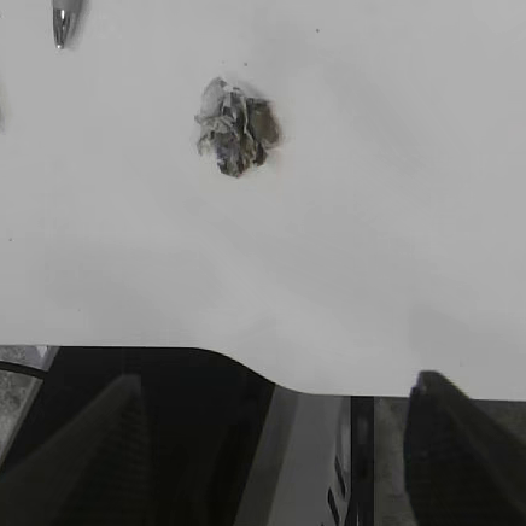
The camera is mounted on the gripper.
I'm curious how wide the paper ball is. 1.5 in
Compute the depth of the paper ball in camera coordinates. 9.6 in
